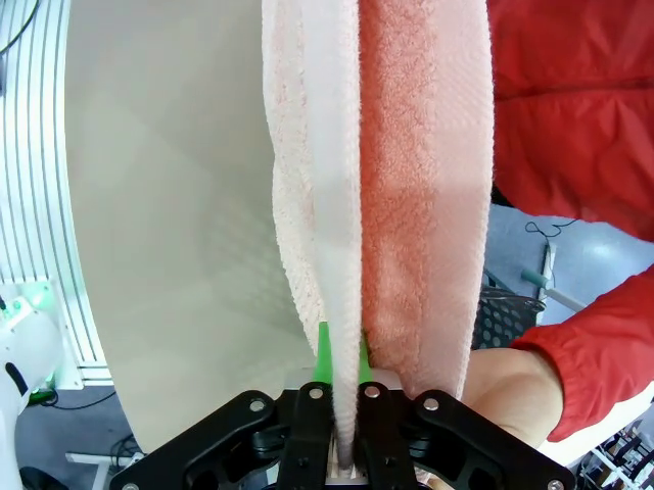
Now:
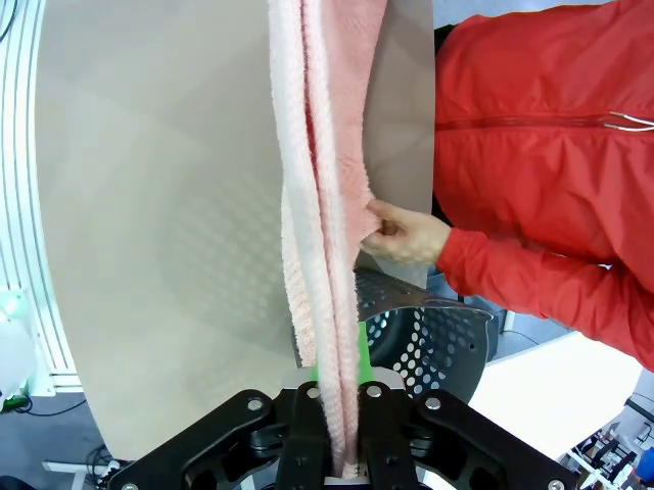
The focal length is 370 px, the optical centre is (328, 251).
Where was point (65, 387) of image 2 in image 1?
[94, 380]
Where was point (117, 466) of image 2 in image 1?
[141, 457]
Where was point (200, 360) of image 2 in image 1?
[237, 353]
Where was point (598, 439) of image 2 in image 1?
[621, 436]
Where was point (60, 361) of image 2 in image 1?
[89, 354]
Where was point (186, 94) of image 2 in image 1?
[224, 78]
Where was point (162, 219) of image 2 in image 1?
[200, 208]
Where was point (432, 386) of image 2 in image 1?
hidden
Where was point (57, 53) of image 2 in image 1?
[87, 38]
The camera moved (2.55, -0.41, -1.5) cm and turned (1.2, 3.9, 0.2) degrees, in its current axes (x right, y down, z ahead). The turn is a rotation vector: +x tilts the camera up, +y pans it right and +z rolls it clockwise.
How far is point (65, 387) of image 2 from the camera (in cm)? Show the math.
In image 1: (94, 380)
Lens distortion: too large to triangulate
Depth by eye ~ 60.0 cm
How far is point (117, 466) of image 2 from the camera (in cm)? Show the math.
In image 1: (141, 457)
Lens distortion: too large to triangulate
Depth by eye ~ 144.4 cm
